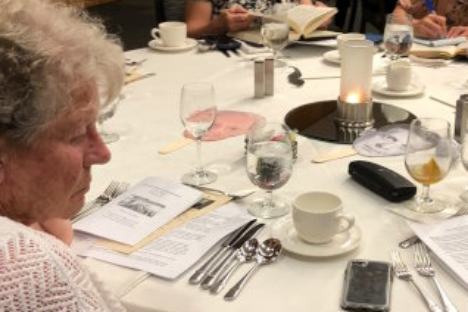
true width of the glass of water @ column 268, row 165 = 0.3 feet.
the wine glass with yellow drink @ column 429, row 159 overall length = 0.5 feet.
the drinking glass @ column 197, row 124 span across = 0.2 feet.
